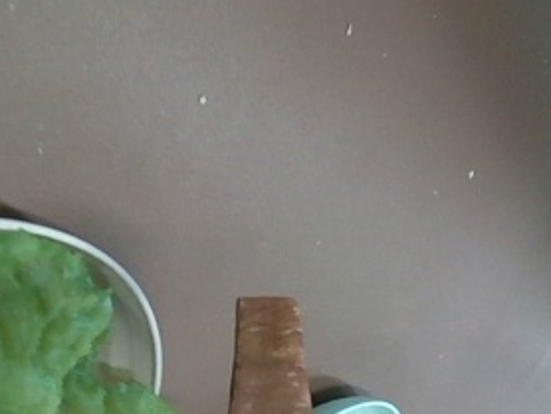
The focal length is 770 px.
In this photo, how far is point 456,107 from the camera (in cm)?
45.5

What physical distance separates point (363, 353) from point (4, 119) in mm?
320

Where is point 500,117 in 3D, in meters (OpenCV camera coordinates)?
(0.144, -0.056, 0.497)

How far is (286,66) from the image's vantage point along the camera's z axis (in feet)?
1.12

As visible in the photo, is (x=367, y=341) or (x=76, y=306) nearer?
(x=76, y=306)

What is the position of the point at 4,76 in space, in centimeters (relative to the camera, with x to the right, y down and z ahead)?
(-8.6, -4.1, 25.6)

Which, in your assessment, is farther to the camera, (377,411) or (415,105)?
(377,411)

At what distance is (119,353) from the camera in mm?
325

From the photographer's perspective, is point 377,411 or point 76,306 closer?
point 76,306

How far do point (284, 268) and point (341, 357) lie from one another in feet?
0.39

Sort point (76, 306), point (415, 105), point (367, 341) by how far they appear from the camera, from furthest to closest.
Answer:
point (367, 341) → point (415, 105) → point (76, 306)

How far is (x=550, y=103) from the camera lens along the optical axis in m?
0.54

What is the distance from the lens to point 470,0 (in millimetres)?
415

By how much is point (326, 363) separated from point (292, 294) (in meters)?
0.09

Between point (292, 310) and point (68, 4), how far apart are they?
13.5 cm

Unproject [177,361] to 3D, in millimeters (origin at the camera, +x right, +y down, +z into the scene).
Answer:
(-49, 77, 378)

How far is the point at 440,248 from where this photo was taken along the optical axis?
52.3 cm

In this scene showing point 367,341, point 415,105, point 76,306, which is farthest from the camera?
point 367,341

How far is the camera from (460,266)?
21.97 inches

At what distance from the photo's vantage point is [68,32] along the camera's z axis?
0.27 m

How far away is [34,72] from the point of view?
0.26m

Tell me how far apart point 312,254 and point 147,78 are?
6.28 inches

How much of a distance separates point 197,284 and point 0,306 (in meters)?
0.13
